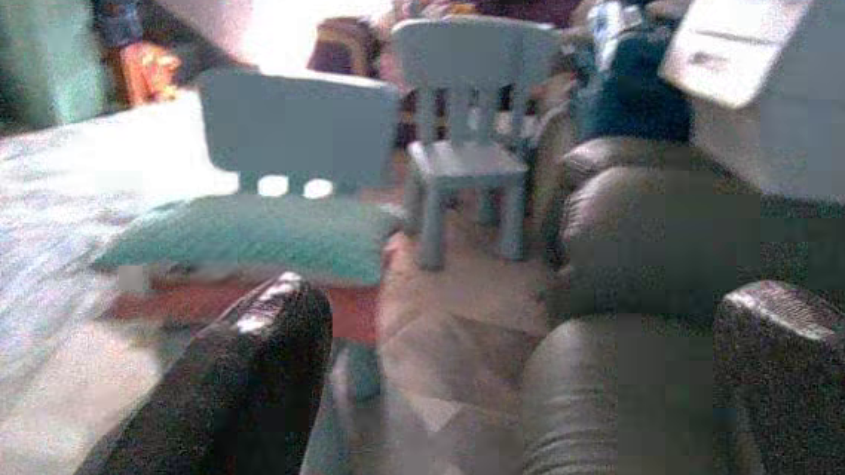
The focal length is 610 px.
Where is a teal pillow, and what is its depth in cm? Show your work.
Pixel: (331, 236)
Opposite edges: (129, 228), (385, 242)
Apparent span = sqrt((385 - 129)**2 + (242 - 228)**2) = 256 px
Real span ~ 40.2 cm
Depth = focal length * real span / apparent span = 610 * 40.2 / 256 = 95.8 cm
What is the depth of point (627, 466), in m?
0.590
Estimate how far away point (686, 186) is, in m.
0.852
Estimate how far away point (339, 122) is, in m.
1.072
